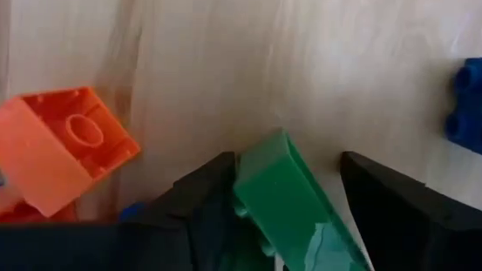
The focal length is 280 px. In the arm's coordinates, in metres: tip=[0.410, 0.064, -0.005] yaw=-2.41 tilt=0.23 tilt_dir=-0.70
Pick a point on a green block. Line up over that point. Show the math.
Green block: pixel (281, 195)
Going straight down, the gripper lands at: (291, 163)
Offset right in the picture ≈ -0.004 m
Offset up in the picture ≈ 0.000 m
Picture right, in the arm's axes = (cos(yaw), sin(yaw)) = (cos(-2.41), sin(-2.41)) = (-0.744, -0.668)
Picture up, in the arm's axes = (-sin(yaw), cos(yaw)) = (0.668, -0.744)
Move = offset right × picture right + offset up × picture up = -0.004 × (-0.744, -0.668) + 0.000 × (0.668, -0.744) = (0.003, 0.003) m
New position = tip + move = (0.410, 0.064) + (0.003, 0.003) = (0.413, 0.067) m
Distance to move = √(0.003² + 0.003²) = 0.004 m
Lined up before moving (within 0.02 m)? 0.004 < 0.02, so yes
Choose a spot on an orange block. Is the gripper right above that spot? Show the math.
Orange block: pixel (57, 143)
Going straight down, the gripper lands at: (291, 163)
Offset right in the picture ≈ -0.066 m
Offset up in the picture ≈ 0.015 m
Picture right, in the arm's axes = (cos(yaw), sin(yaw)) = (cos(-2.41), sin(-2.41)) = (-0.744, -0.668)
Picture up, in the arm's axes = (-sin(yaw), cos(yaw)) = (0.668, -0.744)
Move = offset right × picture right + offset up × picture up = -0.066 × (-0.744, -0.668) + 0.015 × (0.668, -0.744) = (0.059, 0.033) m
New position = tip + move = (0.410, 0.064) + (0.059, 0.033) = (0.469, 0.097) m
Distance to move = √(0.059² + 0.033²) = 0.068 m
Lined up (within 0.02 m)? 0.068 ≥ 0.02, so no
